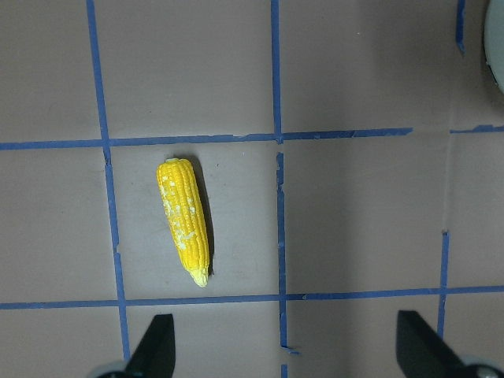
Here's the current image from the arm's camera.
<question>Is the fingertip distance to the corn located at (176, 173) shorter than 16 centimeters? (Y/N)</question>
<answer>N</answer>
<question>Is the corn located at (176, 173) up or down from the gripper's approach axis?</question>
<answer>up</answer>
